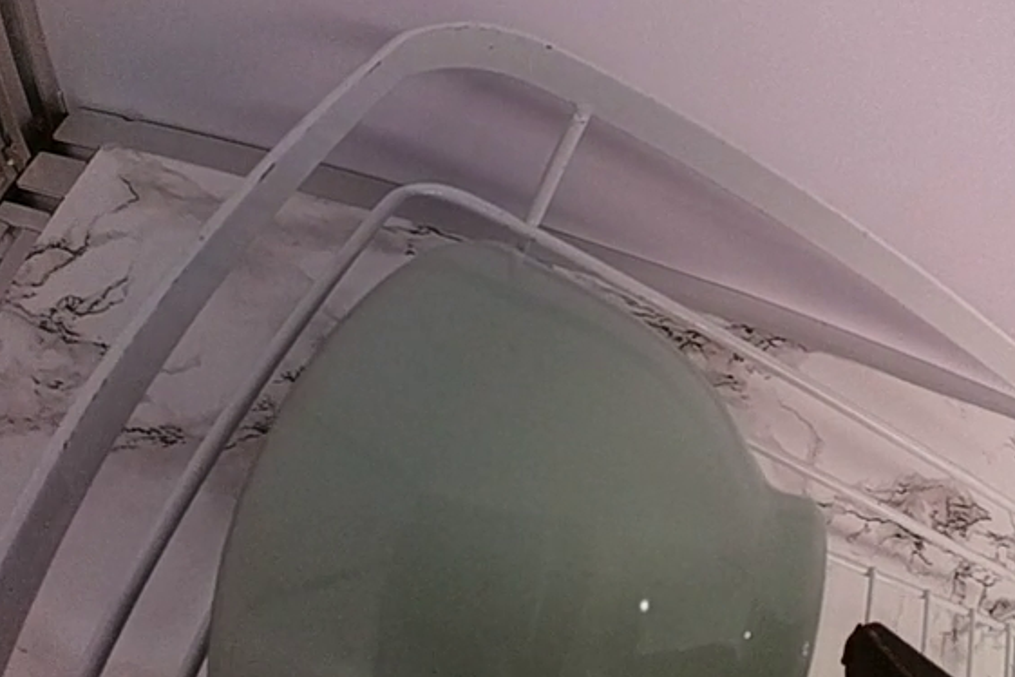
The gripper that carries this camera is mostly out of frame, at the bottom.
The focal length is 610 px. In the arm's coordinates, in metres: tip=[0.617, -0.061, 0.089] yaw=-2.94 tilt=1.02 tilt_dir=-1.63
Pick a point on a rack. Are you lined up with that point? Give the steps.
Rack: at (442, 44)
Spot straight below the gripper: (493, 676)
Gap right in the picture ≈ -0.043 m
Gap up in the picture ≈ 0.094 m
Picture right, in the arm's axes = (cos(yaw), sin(yaw)) = (cos(-2.94), sin(-2.94)) = (-0.980, -0.200)
Picture up, in the arm's axes = (-sin(yaw), cos(yaw)) = (0.200, -0.980)
Move = gap right · picture right + gap up · picture up = -0.043 · (-0.980, -0.200) + 0.094 · (0.200, -0.980) = (0.061, -0.084) m
Target = tip + move = (0.617, -0.061) + (0.061, -0.084) = (0.678, -0.145) m
Length of the move = √(0.061² + (-0.084)²) = 0.104 m
Lined up (within 0.02 m)? 0.104 ≥ 0.02, so no
